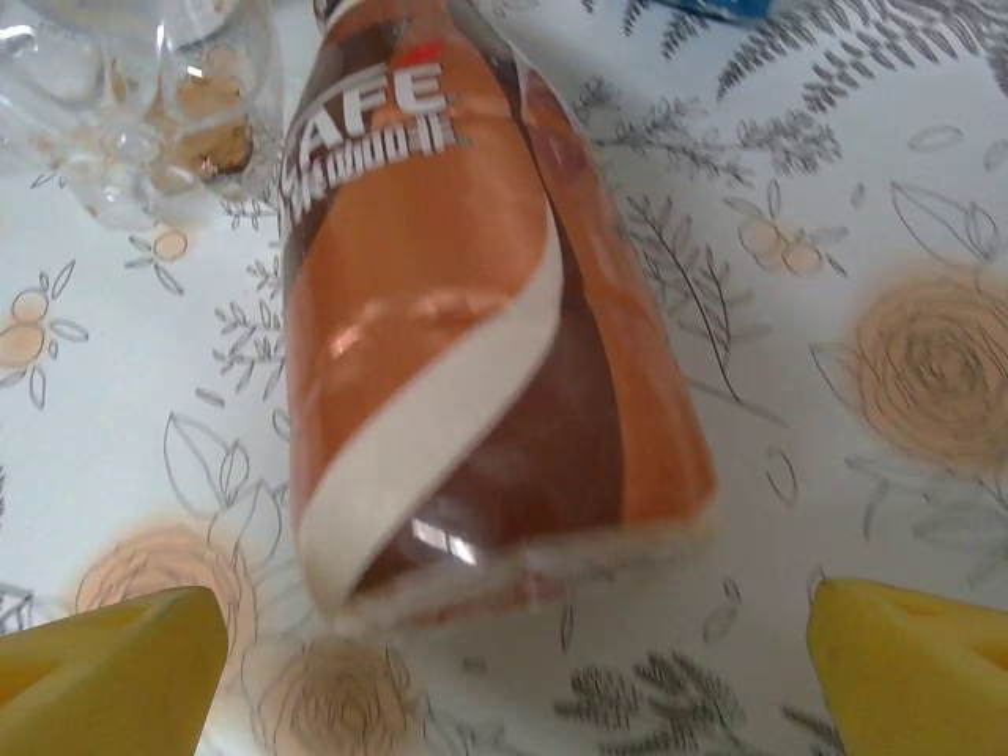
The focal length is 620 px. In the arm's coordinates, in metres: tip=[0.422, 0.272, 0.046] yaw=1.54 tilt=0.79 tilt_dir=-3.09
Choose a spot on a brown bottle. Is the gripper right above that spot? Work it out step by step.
Brown bottle: pixel (498, 448)
Where the gripper would land: (516, 611)
Offset right in the picture ≈ 0.000 m
Offset up in the picture ≈ 0.017 m
Picture right, in the arm's axes = (cos(yaw), sin(yaw)) = (cos(1.54), sin(1.54)) = (0.031, 1.000)
Picture up, in the arm's axes = (-sin(yaw), cos(yaw)) = (-1.000, 0.031)
Move = offset right × picture right + offset up × picture up = 0.000 × (0.031, 1.000) + 0.017 × (-1.000, 0.031) = (-0.017, 0.001) m
Target = tip + move = (0.422, 0.272) + (-0.017, 0.001) = (0.405, 0.273) m
Distance to move = √((-0.017)² + 0.001²) = 0.017 m
Lined up (within 0.02 m)? 0.017 < 0.02, so yes
